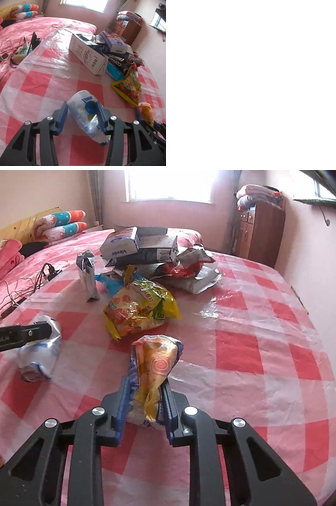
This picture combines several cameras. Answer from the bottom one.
How broad is the yellow-red snack bag at <141, 309> (cm)?
Answer: 8.3 centimeters
Give me the depth of the crumpled yellow bun bag at <157, 359>. Give it in cm.
Answer: 11.3 centimeters
Report the point-to-point distance between the yellow-red snack bag at <141, 309> and the tissue pack at <120, 245>. Give it in cm.
Answer: 11.0 centimeters
